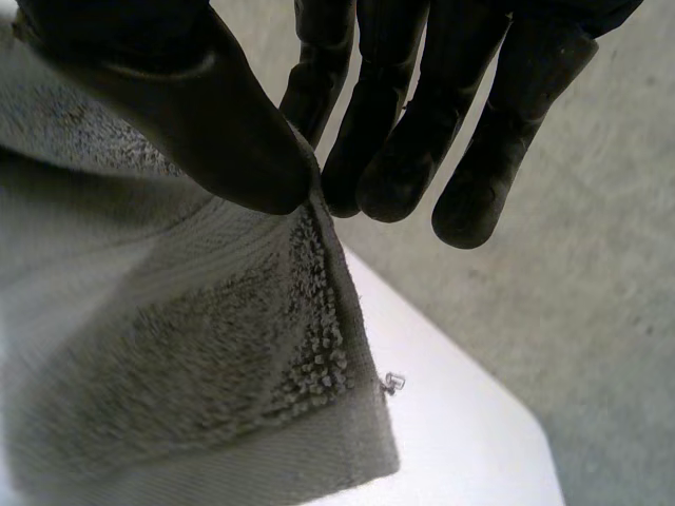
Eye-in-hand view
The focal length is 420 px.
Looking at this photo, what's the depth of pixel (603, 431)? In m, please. About 0.636 m
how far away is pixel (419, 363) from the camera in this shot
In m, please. About 0.544 m
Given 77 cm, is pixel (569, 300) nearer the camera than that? Yes
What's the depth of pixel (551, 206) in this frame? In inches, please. About 23.5 in
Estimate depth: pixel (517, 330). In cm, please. About 64.7 cm
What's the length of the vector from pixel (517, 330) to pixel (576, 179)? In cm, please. About 24.1 cm
